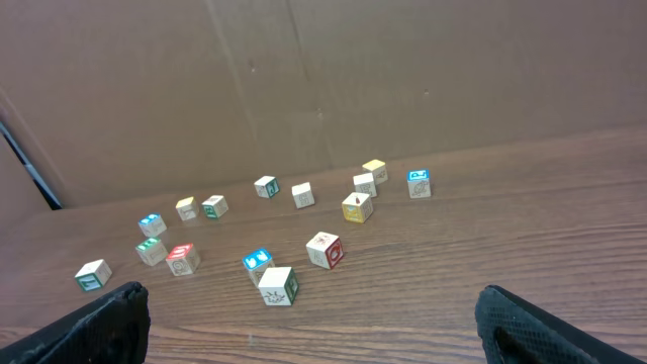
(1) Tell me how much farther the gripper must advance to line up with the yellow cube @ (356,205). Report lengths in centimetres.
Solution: about 32.3 centimetres
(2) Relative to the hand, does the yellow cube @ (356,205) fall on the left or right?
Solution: right
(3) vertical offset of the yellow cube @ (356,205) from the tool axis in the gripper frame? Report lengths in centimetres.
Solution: down 14.6 centimetres
